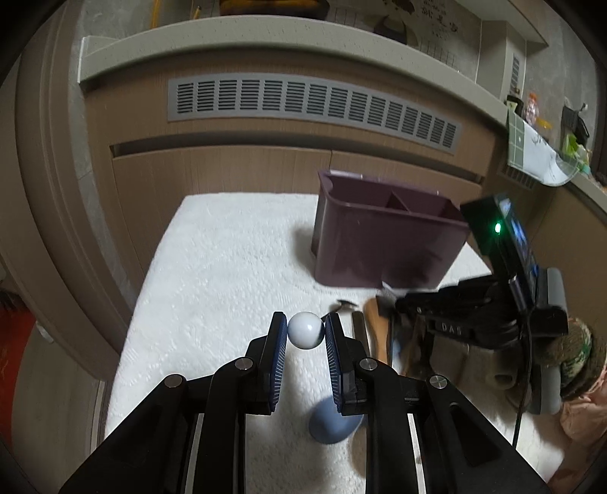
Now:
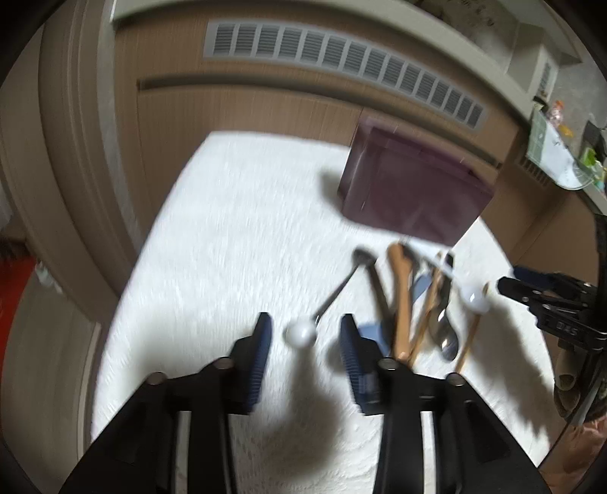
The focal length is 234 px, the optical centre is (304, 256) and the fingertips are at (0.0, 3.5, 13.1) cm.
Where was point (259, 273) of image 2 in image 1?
[234, 350]
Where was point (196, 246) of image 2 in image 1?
[174, 327]
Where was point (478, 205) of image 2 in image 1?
[457, 241]
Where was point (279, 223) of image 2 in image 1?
[252, 295]
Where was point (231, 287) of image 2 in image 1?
[209, 362]
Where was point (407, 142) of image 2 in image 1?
[374, 188]
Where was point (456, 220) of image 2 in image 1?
[435, 262]
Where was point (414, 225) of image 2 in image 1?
[391, 277]
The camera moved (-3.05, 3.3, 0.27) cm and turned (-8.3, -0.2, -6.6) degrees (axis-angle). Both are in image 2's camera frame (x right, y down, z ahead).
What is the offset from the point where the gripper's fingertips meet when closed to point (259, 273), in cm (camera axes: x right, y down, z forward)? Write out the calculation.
Match in image 1: (234, 350)
Lens distortion: too large to triangulate
Estimated depth ~ 19.2 cm
Right of the camera = (x - centre x) * depth / focal length = (259 - 304) * 19.2 / 234 = -3.7 cm
Down from the camera = (y - centre y) * depth / focal length = (273 - 256) * 19.2 / 234 = 1.4 cm
From the fingertips = (right, down, depth) - fingertips = (-3.7, 1.4, 19.2) - (0.0, 3.5, 13.1) = (-3.7, -2.1, 6.1) cm
If I closed now, would that point be between the fingertips? no
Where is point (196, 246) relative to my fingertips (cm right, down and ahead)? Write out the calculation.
Match in image 1: (174, 327)
Lens distortion: too large to triangulate
Estimated depth ~ 19.4 cm
Right of the camera ~ -9.7 cm
Down from the camera ~ -0.9 cm
From the fingertips = (right, down, depth) - fingertips = (-9.7, -0.9, 19.4) - (0.0, 3.5, 13.1) = (-9.7, -4.4, 6.3) cm
If I closed now, would that point be between the fingertips? no
